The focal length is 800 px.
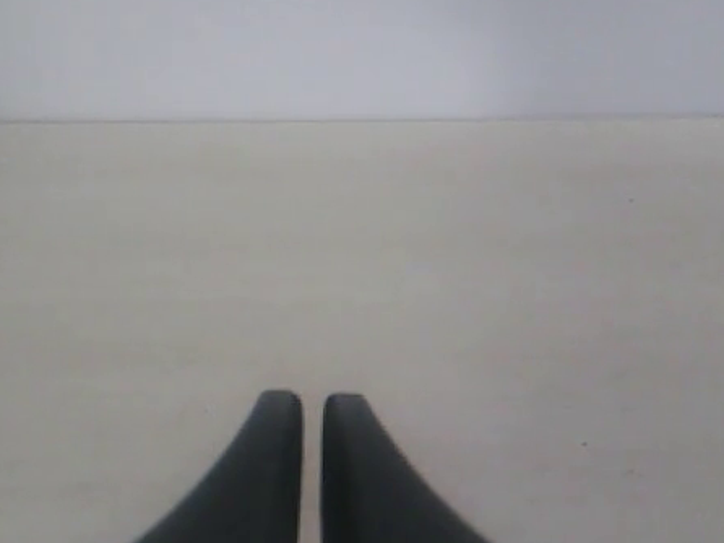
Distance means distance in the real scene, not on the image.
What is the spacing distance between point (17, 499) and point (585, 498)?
23.3 cm

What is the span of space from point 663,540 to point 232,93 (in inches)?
16.39

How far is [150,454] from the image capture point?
1.135 feet

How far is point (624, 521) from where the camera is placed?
326 mm

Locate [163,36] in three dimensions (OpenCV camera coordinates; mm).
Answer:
(-141, -166, 561)

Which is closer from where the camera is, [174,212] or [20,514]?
[20,514]

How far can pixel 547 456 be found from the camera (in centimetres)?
35.1

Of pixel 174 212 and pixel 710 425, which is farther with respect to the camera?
pixel 174 212

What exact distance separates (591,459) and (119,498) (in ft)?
0.66

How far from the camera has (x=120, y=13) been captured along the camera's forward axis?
55.0 centimetres

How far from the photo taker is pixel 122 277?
0.45 m

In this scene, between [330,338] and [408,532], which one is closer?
[408,532]

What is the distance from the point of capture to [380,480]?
3.51 inches

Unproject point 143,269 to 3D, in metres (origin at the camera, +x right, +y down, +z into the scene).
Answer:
(-0.125, -0.001, 0.452)

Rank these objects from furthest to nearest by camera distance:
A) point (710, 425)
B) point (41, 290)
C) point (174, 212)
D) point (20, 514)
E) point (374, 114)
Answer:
point (374, 114), point (174, 212), point (41, 290), point (710, 425), point (20, 514)

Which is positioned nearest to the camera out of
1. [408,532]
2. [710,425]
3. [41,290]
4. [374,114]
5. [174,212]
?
[408,532]

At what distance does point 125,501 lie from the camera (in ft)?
1.07

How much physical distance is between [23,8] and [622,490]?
481 mm

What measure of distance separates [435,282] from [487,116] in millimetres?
215

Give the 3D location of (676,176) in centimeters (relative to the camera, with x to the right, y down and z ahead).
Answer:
(21.1, -6.4, 55.1)

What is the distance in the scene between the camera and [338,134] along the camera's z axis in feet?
1.96

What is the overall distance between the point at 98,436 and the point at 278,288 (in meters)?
0.13

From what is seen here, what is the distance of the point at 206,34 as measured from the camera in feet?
1.84
